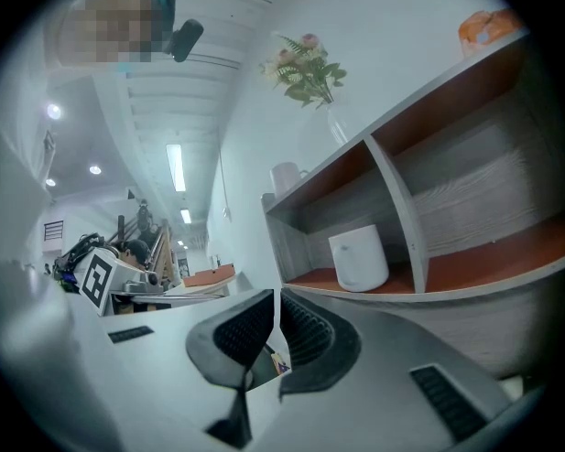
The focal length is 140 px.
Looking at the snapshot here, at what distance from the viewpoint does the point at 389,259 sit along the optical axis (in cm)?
24.8

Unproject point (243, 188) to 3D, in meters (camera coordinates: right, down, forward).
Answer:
(-0.276, -0.266, 0.926)

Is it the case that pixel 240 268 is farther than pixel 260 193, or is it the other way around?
pixel 240 268

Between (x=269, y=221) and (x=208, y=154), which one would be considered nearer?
(x=269, y=221)

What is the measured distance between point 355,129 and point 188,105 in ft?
6.916

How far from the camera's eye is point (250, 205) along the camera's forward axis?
84.4 cm

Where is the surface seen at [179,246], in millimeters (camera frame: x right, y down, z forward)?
(-3132, 651, 3639)

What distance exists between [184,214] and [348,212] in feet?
13.000

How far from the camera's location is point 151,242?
9.688 ft

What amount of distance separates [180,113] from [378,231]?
2.299 meters

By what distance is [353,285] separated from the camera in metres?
0.193

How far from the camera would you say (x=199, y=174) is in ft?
7.858

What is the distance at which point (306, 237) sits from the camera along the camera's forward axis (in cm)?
44.3

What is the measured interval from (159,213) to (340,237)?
4464mm

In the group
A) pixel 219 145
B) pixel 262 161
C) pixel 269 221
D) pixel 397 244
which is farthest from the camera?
pixel 219 145

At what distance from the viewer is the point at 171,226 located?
3.472m

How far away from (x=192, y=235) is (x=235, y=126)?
12.713 ft

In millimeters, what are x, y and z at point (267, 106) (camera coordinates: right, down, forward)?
(-71, -591, 551)

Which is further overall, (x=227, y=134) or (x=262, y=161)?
(x=227, y=134)

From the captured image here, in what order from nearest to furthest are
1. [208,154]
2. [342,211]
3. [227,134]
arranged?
[342,211]
[227,134]
[208,154]

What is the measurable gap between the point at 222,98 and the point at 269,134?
1.525 meters

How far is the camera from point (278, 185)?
34.8cm

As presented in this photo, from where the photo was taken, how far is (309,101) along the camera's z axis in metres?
0.226
